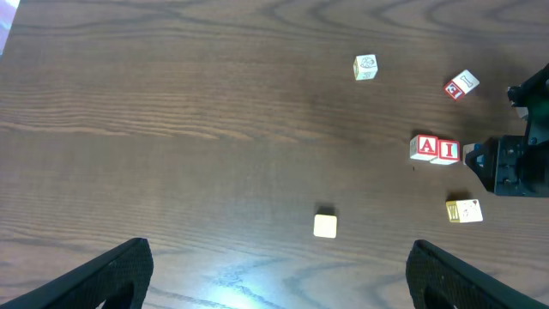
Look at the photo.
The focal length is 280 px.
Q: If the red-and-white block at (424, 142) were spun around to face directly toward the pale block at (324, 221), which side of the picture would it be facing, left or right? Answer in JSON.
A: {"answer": "left"}
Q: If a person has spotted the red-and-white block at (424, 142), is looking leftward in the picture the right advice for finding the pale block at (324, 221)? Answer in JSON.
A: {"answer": "yes"}
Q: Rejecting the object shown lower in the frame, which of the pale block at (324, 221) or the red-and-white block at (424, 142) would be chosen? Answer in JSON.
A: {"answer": "the red-and-white block"}
